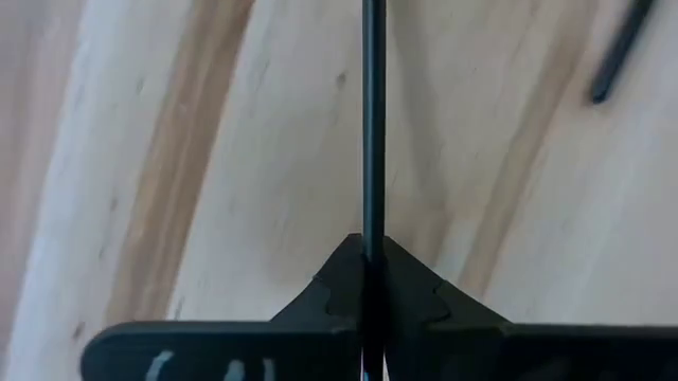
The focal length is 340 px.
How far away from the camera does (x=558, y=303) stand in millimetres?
117

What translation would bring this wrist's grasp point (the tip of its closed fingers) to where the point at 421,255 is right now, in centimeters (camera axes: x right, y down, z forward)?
(1.6, 0.1, 0.2)

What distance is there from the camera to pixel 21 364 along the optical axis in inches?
4.25

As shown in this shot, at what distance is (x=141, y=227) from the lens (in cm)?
10.4

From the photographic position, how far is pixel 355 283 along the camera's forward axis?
72mm

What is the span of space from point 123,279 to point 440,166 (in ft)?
0.344

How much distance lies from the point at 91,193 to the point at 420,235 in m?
0.101

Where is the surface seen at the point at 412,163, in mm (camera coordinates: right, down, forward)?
(22, -9, 106)

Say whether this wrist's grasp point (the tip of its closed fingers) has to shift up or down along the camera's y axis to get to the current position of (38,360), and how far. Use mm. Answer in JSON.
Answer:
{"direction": "down", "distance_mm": 34}

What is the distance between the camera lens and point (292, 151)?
10.3cm

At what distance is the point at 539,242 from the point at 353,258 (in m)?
0.069

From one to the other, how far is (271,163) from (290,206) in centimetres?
1.4

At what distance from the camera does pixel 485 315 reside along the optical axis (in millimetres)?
61

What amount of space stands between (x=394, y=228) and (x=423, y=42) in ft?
0.185

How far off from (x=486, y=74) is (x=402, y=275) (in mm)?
68

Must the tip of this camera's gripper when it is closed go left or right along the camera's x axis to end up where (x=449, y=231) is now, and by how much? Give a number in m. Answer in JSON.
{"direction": "right", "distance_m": 0.025}

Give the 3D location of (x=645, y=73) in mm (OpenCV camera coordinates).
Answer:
(95, -38, 106)

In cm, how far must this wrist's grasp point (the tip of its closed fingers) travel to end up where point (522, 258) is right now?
5.1

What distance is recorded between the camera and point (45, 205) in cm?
10.1

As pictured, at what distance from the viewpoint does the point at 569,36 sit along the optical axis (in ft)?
0.338

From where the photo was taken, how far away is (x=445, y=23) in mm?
100

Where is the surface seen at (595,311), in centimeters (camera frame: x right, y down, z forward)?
(8.9, 4.1, 11.9)
